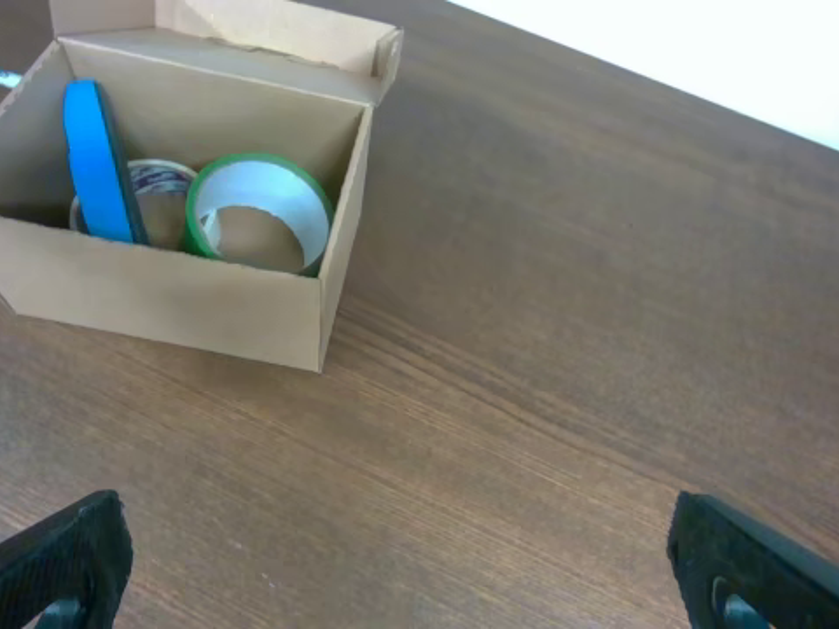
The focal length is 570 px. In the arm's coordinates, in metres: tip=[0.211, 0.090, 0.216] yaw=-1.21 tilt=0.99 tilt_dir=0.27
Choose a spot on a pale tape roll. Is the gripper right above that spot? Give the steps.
Pale tape roll: at (161, 177)
Going straight down, the gripper lands at: (338, 616)
Error right in the image: about -0.143 m
Error up in the image: about 0.266 m
Image right, in the arm's axes = (cos(yaw), sin(yaw)) = (cos(-1.21), sin(-1.21)) = (0.353, -0.936)
Image up, in the arm's axes = (-sin(yaw), cos(yaw)) = (0.936, 0.353)
Move = error right * image right + error up * image up = -0.143 * (0.353, -0.936) + 0.266 * (0.936, 0.353) = (0.198, 0.228) m
Target = tip + move = (0.211, 0.090) + (0.198, 0.228) = (0.409, 0.318) m
Length of the move = sqrt(0.198^2 + 0.228^2) = 0.302 m
Lined up (within 0.02 m)? 0.302 >= 0.02, so no
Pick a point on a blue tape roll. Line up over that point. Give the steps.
Blue tape roll: at (97, 156)
Going straight down, the gripper lands at: (338, 616)
Error right in the image: about -0.155 m
Error up in the image: about 0.220 m
Image right, in the arm's axes = (cos(yaw), sin(yaw)) = (cos(-1.21), sin(-1.21)) = (0.353, -0.936)
Image up, in the arm's axes = (-sin(yaw), cos(yaw)) = (0.936, 0.353)
Move = error right * image right + error up * image up = -0.155 * (0.353, -0.936) + 0.220 * (0.936, 0.353) = (0.151, 0.223) m
Target = tip + move = (0.211, 0.090) + (0.151, 0.223) = (0.362, 0.313) m
Length of the move = sqrt(0.151^2 + 0.223^2) = 0.269 m
Lined up before moving (within 0.02 m)? 0.269 >= 0.02, so no
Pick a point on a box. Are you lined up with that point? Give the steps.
Box: at (231, 76)
Going straight down, the gripper lands at: (338, 616)
Error right in the image: about -0.089 m
Error up in the image: about 0.277 m
Image right, in the arm's axes = (cos(yaw), sin(yaw)) = (cos(-1.21), sin(-1.21)) = (0.353, -0.936)
Image up, in the arm's axes = (-sin(yaw), cos(yaw)) = (0.936, 0.353)
Move = error right * image right + error up * image up = -0.089 * (0.353, -0.936) + 0.277 * (0.936, 0.353) = (0.228, 0.181) m
Target = tip + move = (0.211, 0.090) + (0.228, 0.181) = (0.439, 0.271) m
Length of the move = sqrt(0.228^2 + 0.181^2) = 0.291 m
Lined up (within 0.02 m)? 0.291 >= 0.02, so no
